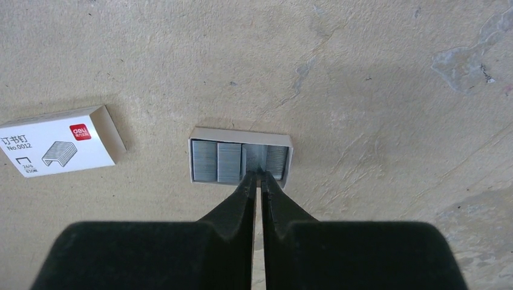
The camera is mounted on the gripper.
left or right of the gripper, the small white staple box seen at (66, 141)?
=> left
